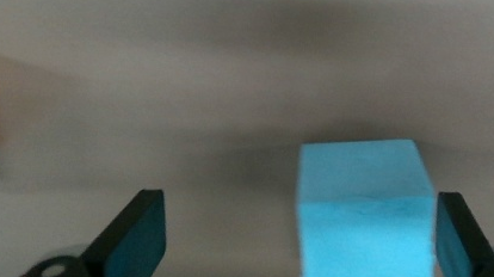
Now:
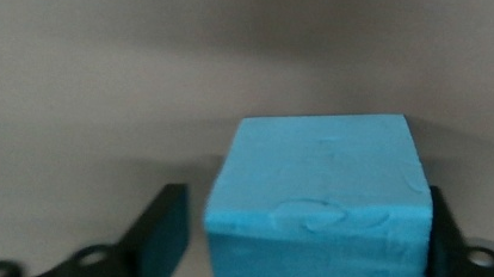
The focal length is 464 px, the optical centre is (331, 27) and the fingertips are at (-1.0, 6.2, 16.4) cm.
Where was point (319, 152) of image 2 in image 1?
[359, 165]
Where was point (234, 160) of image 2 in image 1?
[307, 171]
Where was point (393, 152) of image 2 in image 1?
[408, 164]
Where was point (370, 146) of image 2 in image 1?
[393, 161]
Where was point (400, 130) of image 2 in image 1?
[411, 150]
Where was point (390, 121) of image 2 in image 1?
[404, 144]
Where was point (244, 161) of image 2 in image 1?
[313, 172]
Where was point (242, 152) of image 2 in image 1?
[310, 166]
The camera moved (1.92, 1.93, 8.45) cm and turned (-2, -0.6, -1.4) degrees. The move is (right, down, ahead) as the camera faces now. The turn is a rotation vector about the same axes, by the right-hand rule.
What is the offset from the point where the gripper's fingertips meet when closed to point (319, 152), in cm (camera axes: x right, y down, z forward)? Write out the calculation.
Same point in image 1: (359, 165)
Lens distortion: small
Without the rotation = (359, 165) rotated by (2, 0.6, 1.4) degrees = (360, 148)
Parallax in x = 360 − 319 = 41 px
Pixels from centre = 360 − 331 = 29 px
Depth = (focal length × move right − pixels from centre × move ahead) / parallax = (464 × 1.92 − 29 × 8.45) / 41 = (890.88 − 245.05) / 41 = 645.83 / 41 = 15.8 cm
Right of the camera = (x − centre x) × depth / focal length = (319 − 331) × 15.8 / 464 = -0.4 cm
Down from the camera = (y − centre y) × depth / focal length = (152 − 27) × 15.8 / 464 = 4.3 cm
Offset = (right, down, depth) − fingertips = (-0.4, 4.3, 15.8) − (-1.0, 6.2, 16.4) = (0.6, -1.9, -0.6) cm
Between the fingers? no
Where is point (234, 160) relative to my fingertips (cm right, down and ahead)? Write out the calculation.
Same point in image 1: (307, 171)
Lens distortion: small
Without the rotation = (307, 171) rotated by (2, 0.6, 1.4) degrees = (309, 153)
Parallax in x = 309 − 234 = 75 px
Pixels from centre = 309 − 331 = -22 px
Depth = (focal length × move right − pixels from centre × move ahead) / parallax = (464 × 1.92 − (-22) × 8.45) / 75 = (890.88 − (-185.9)) / 75 = 1076.78 / 75 = 14.4 cm
Right of the camera = (x − centre x) × depth / focal length = (234 − 331) × 14.4 / 464 = -3.0 cm
Down from the camera = (y − centre y) × depth / focal length = (160 − 27) × 14.4 / 464 = 4.1 cm
Offset = (right, down, depth) − fingertips = (-3.0, 4.1, 14.4) − (-1.0, 6.2, 16.4) = (-2.0, -2.1, -2.0) cm
Between the fingers? no
